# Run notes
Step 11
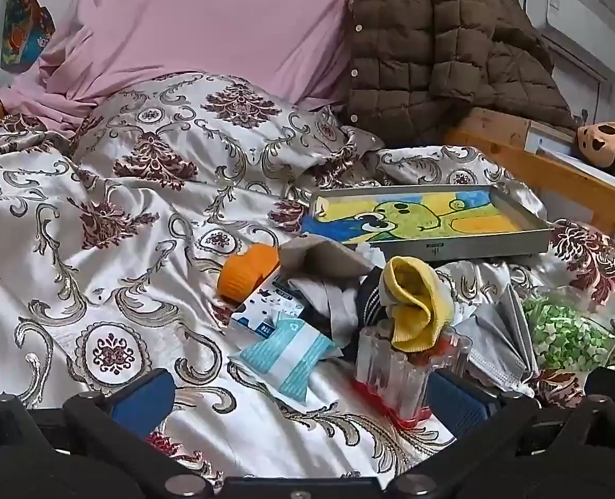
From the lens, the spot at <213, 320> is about 375 millimeters away.
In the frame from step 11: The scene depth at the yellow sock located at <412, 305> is 285 millimeters.
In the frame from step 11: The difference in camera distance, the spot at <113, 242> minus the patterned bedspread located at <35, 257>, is 123 millimeters.
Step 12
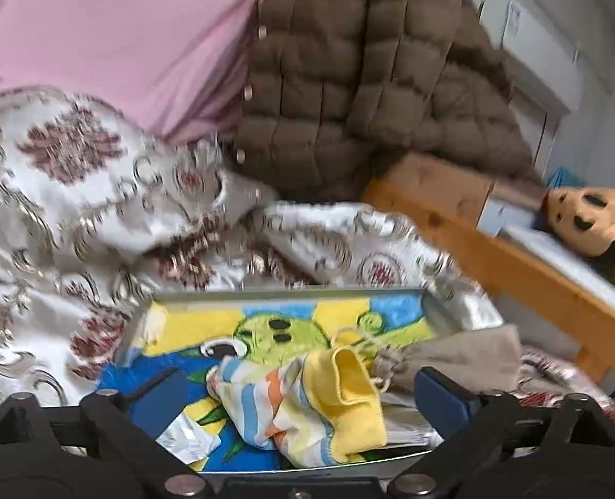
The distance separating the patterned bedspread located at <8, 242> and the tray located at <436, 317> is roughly 538 millimeters.
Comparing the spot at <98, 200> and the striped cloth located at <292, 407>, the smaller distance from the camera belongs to the striped cloth located at <292, 407>.
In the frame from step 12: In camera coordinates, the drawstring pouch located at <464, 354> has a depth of 324 millimeters.
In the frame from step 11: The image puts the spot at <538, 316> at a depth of 378 millimeters.
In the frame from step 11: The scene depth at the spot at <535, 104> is 840 millimeters.
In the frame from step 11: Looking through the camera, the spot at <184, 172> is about 677 millimeters away.
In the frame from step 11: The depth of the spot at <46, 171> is 508 millimeters.
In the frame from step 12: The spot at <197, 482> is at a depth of 58 millimeters.
